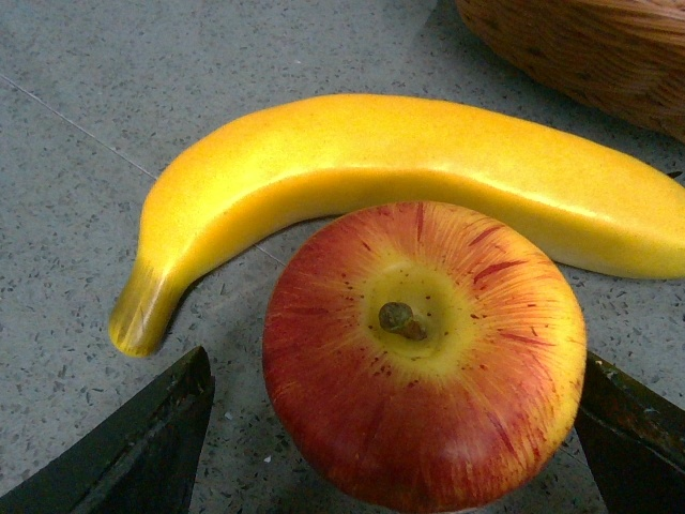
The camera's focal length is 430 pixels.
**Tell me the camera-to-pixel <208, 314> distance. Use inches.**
5.9 inches

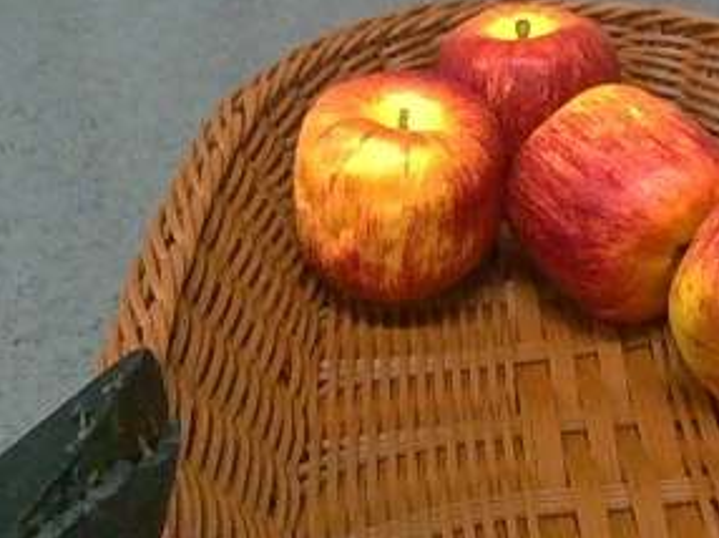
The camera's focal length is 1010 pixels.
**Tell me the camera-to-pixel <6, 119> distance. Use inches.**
18.9 inches

